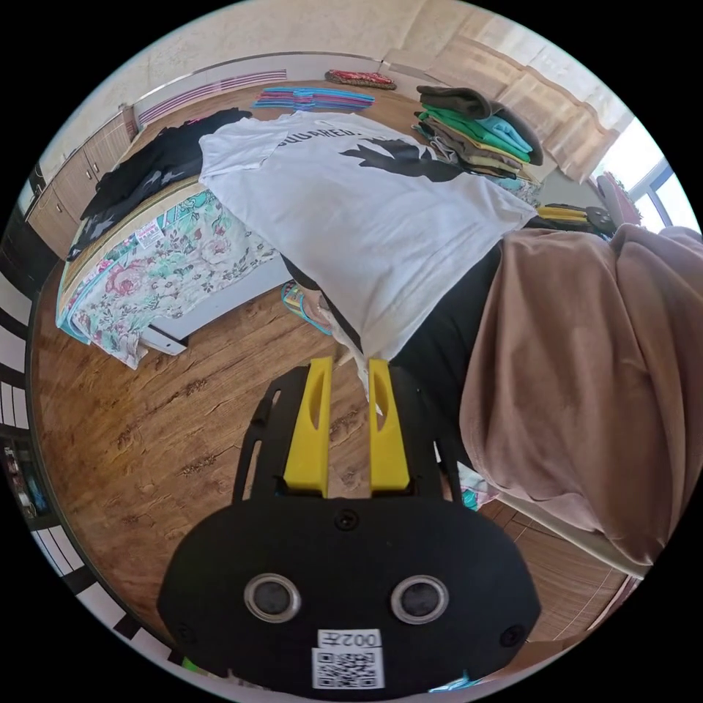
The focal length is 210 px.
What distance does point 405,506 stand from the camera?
0.161 ft

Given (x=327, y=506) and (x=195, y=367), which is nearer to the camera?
(x=327, y=506)

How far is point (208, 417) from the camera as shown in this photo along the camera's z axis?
743mm

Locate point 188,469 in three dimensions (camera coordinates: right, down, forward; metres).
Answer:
(-0.750, 0.496, 0.663)

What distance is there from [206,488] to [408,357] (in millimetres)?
1028

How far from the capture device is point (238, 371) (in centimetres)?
81.8

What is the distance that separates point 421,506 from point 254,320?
3.265 feet

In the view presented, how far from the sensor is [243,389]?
80.4 cm

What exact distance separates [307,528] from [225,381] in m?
0.934

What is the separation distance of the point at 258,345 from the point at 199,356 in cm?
29.8

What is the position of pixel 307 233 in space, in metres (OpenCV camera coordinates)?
(-0.065, -0.167, 0.245)

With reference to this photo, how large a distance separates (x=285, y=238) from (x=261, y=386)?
69.5cm

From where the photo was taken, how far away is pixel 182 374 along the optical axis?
2.488 ft

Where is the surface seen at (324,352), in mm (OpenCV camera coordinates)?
(-135, -26, 906)

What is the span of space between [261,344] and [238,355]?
0.115 metres

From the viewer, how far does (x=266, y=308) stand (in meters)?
0.910

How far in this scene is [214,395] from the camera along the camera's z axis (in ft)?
2.528

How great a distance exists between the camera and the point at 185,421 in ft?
2.344

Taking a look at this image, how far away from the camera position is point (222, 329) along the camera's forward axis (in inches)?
33.28
